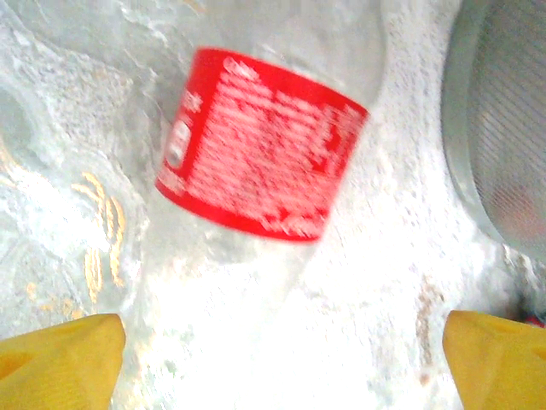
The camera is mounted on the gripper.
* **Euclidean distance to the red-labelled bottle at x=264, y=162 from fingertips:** 1.9 inches
